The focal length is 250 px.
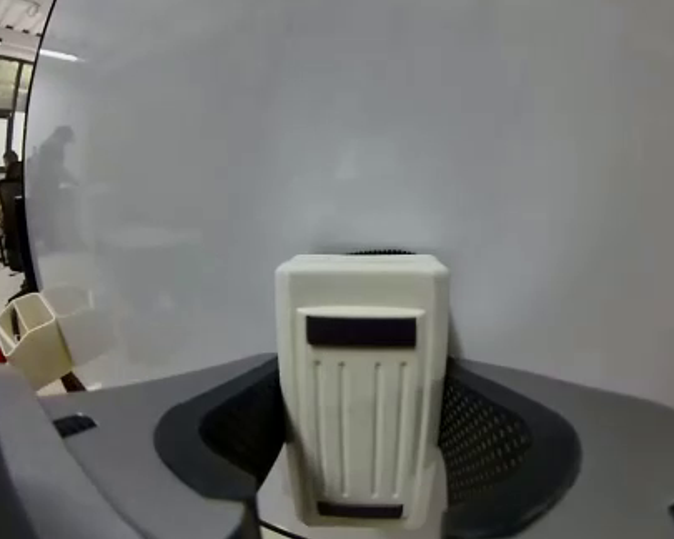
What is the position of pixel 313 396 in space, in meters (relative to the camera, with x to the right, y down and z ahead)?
(-0.009, 0.045, 0.087)

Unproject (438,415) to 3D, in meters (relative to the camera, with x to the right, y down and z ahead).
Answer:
(0.033, 0.050, 0.078)

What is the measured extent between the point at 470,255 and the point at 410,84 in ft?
0.25

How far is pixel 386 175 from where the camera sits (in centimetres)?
9.3

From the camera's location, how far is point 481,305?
0.10 metres

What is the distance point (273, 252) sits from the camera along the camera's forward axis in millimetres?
114

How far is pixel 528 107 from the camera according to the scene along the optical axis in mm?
72

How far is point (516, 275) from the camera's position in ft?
0.29

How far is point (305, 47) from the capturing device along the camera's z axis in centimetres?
8.6

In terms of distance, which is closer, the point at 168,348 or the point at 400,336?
the point at 400,336

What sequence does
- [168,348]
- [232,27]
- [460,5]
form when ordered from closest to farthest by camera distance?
[460,5], [232,27], [168,348]

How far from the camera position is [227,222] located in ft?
0.38

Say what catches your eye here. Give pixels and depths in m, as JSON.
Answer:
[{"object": "whiteboard", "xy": [496, 79], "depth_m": 0.072}, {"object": "eraser", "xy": [361, 376], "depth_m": 0.080}]

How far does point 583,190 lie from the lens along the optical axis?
7.3cm

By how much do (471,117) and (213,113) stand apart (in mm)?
119

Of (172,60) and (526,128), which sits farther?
(172,60)

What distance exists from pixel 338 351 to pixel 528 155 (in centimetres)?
10.4

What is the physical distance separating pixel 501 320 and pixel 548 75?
0.362 ft
